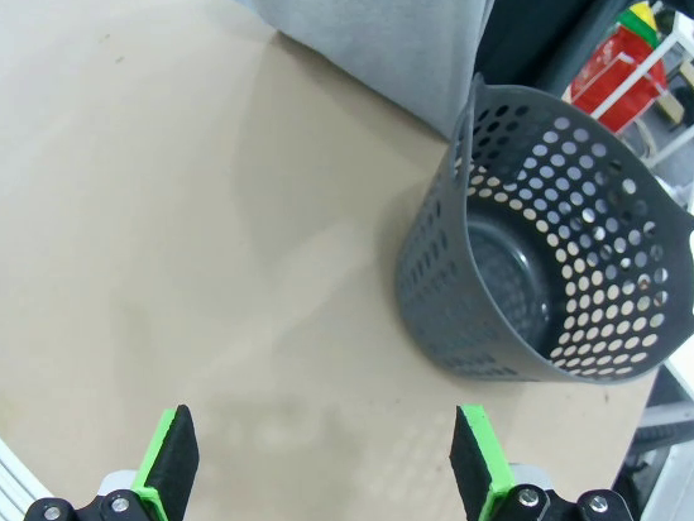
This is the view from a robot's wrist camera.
Query: how far between the pants at (378, 29) and the spot at pixel (617, 221)
Roughly is fine.
Result: about 32 centimeters
Query: How far does the pants at (378, 29) lie from the point of view of this shot? Roughly is fine.
Result: about 46 centimeters
Query: By what amount is the spot at pixel (91, 65) deeper than the spot at pixel (249, 420)? Roughly is fine.
Result: about 9 centimeters
Query: distance from camera to the spot at pixel (537, 33)? Roughly is fine.
Result: about 47 centimeters
